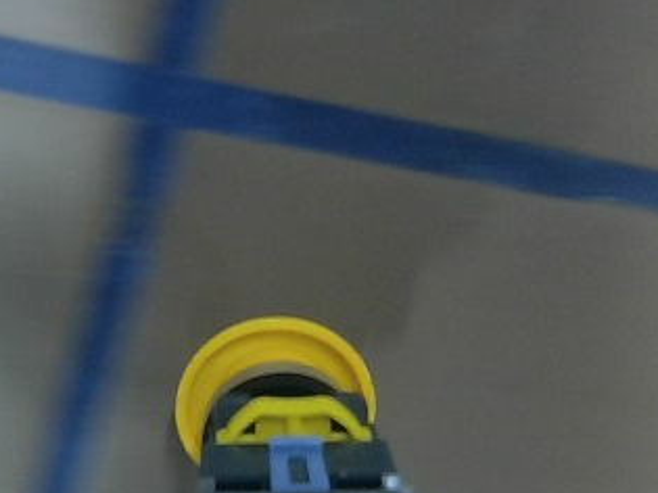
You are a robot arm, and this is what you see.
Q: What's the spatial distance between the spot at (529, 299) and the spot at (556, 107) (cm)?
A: 4.4
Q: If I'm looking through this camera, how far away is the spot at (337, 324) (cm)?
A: 21.6
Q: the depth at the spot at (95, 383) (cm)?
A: 20.3
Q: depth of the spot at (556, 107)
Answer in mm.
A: 212
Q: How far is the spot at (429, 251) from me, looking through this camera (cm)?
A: 21.6
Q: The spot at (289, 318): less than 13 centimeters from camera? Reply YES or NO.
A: NO.
